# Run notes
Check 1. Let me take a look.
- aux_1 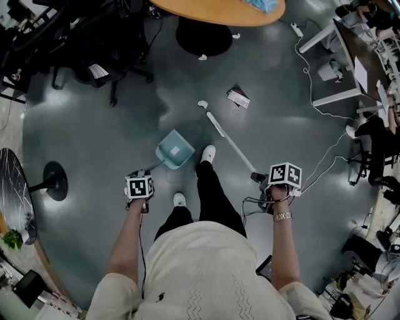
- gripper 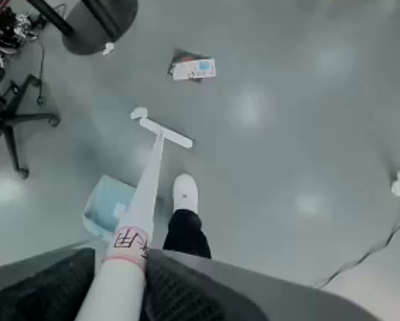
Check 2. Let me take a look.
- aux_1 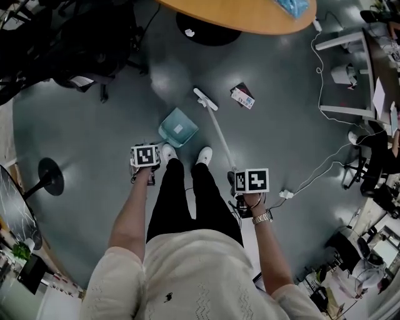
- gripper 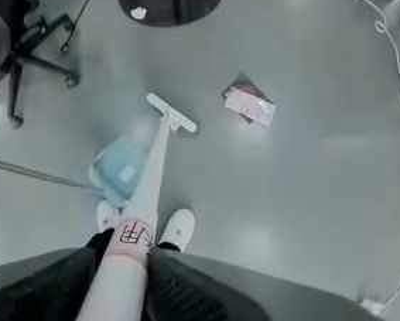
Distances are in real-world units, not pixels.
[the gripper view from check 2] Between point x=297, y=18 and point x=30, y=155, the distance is 1599 mm.
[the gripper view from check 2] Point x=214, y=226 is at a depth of 913 mm.
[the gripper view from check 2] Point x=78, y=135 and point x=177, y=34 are 712 mm apart.
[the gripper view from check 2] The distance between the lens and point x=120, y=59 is 949 mm.
